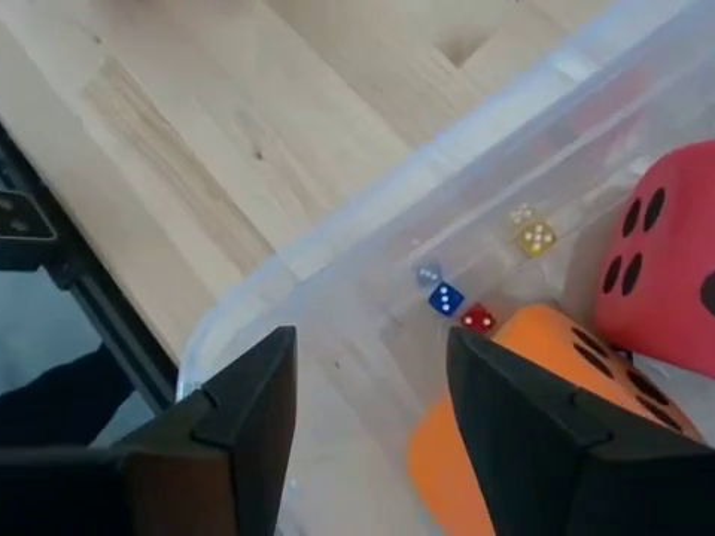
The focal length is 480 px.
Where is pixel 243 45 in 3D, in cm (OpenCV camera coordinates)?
(-6.9, -13.4, 28.6)

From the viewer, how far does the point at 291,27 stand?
0.280 metres

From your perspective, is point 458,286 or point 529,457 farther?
point 458,286

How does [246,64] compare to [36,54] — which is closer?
[246,64]

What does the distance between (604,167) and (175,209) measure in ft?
0.788

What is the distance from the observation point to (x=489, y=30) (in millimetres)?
255

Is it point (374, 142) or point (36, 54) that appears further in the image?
point (36, 54)

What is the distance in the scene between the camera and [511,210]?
250 millimetres

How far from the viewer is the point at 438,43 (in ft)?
0.854

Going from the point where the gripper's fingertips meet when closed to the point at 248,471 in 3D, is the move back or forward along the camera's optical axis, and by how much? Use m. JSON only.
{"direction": "back", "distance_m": 0.043}

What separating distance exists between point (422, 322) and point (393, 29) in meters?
0.161

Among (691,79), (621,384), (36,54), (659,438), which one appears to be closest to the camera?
(659,438)

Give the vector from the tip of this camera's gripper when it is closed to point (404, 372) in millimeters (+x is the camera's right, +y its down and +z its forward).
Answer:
(20, 38, 152)

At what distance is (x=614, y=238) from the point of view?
22.6cm

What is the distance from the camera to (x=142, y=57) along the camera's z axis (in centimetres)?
30.3

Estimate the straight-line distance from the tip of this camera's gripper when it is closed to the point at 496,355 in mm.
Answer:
28

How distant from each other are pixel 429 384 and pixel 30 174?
301 mm

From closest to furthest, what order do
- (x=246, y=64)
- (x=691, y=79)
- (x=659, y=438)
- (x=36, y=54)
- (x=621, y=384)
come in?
1. (x=659, y=438)
2. (x=621, y=384)
3. (x=691, y=79)
4. (x=246, y=64)
5. (x=36, y=54)

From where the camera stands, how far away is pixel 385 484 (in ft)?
0.861

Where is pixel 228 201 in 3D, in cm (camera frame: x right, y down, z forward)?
(-7.8, -4.0, 28.7)

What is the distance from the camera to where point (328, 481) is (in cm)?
27.0

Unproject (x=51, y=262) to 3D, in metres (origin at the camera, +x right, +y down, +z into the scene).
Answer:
(-0.198, -0.003, 0.301)

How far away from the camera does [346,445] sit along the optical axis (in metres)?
0.268

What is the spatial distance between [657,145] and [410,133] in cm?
11.9

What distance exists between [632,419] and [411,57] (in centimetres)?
23.8

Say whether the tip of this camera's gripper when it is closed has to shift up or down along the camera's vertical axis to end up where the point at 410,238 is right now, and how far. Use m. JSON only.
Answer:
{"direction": "up", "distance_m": 0.034}

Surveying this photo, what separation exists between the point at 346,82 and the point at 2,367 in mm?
1519
